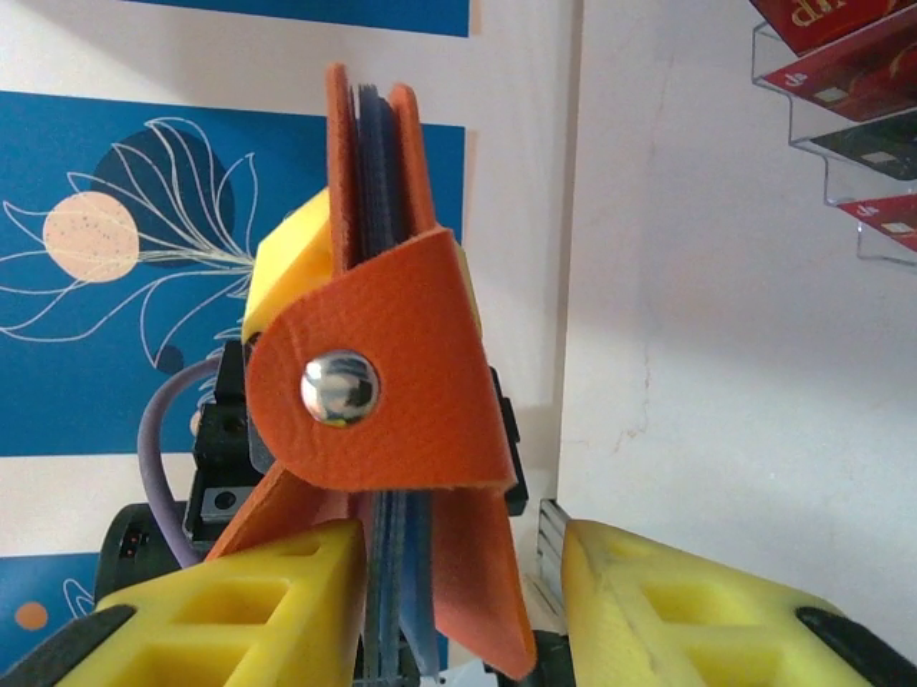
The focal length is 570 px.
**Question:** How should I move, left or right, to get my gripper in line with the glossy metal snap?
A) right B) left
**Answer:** B) left

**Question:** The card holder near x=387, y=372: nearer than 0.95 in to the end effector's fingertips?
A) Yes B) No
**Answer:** B) No

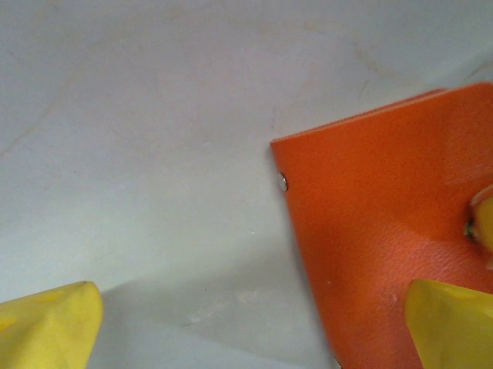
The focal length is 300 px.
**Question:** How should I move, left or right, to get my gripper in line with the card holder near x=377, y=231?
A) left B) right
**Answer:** B) right

